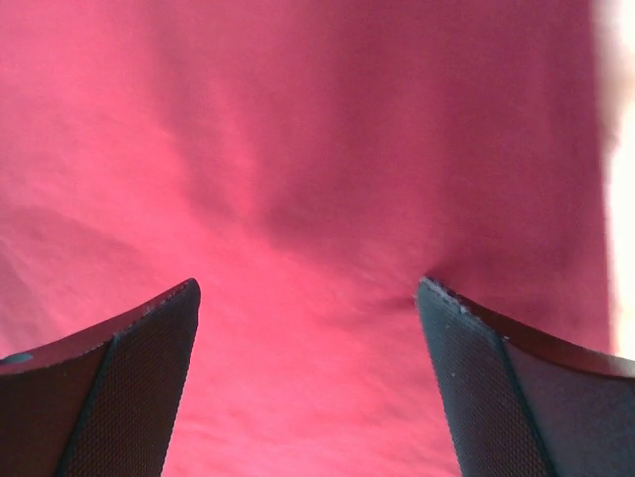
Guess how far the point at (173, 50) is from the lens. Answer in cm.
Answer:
13.4cm
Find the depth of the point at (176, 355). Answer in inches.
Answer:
4.8in
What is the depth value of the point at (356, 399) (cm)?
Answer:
19.3cm
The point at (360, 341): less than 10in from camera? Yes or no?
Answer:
yes
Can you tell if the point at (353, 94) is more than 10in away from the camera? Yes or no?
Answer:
no
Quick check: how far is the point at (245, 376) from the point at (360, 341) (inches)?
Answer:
3.4in
